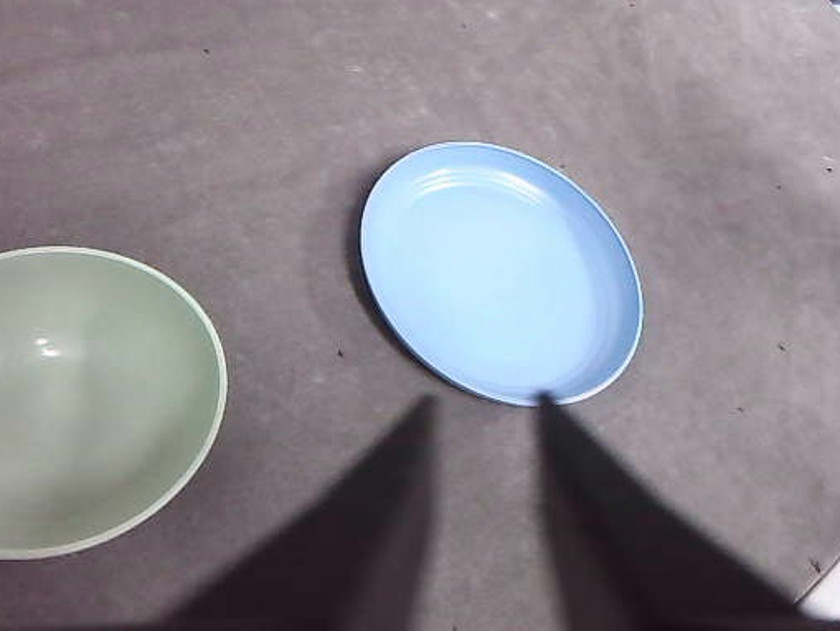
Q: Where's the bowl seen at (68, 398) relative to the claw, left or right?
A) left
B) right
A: A
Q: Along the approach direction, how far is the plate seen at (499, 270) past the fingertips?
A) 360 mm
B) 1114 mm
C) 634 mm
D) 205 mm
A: A
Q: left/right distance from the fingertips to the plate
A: 6 mm to the right
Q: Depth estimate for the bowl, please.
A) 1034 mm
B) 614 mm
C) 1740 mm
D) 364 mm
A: D
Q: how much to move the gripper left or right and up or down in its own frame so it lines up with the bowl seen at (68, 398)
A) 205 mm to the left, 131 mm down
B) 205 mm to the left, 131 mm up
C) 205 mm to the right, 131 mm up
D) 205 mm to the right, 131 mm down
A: A
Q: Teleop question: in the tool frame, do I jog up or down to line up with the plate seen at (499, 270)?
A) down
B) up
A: A
